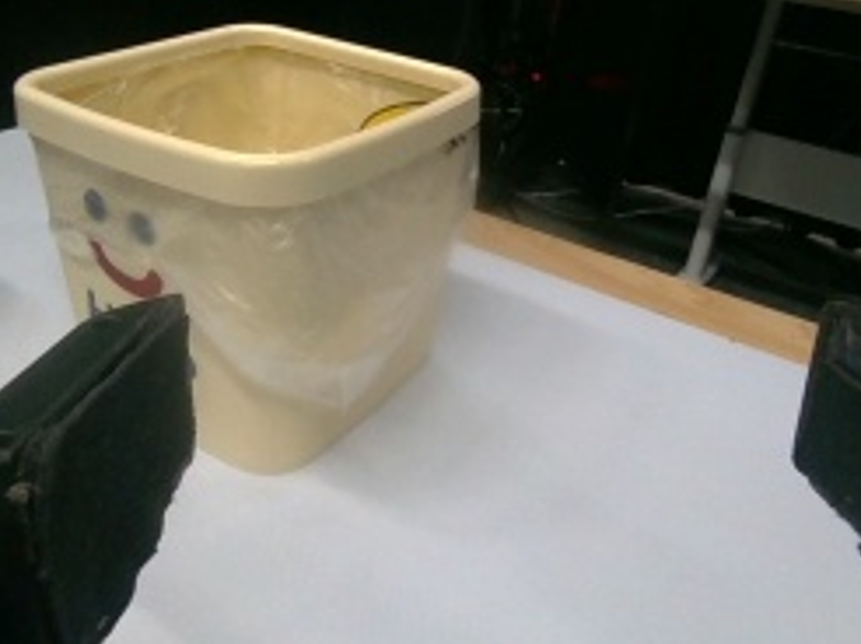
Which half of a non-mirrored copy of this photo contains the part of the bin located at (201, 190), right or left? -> left
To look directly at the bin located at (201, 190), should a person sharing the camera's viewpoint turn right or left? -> left
